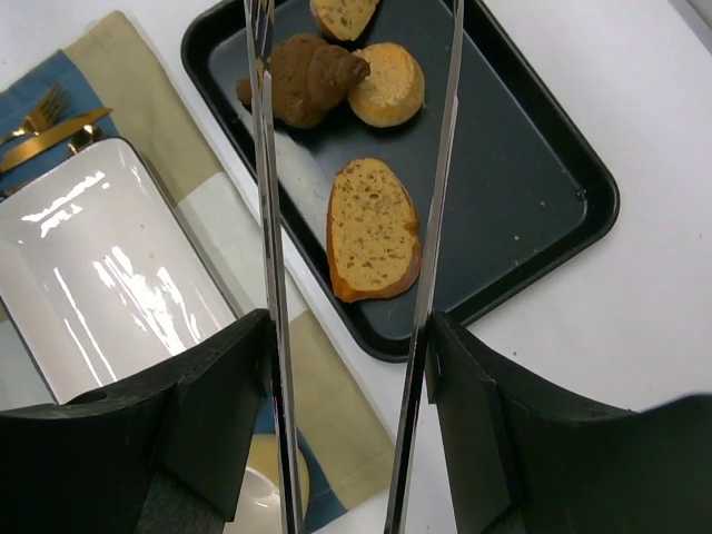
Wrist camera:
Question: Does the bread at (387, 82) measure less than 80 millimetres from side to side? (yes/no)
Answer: Yes

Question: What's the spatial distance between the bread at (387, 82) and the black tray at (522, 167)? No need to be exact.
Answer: It's about 133 millimetres.

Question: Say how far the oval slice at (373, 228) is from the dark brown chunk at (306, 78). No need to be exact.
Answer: Around 124 millimetres.

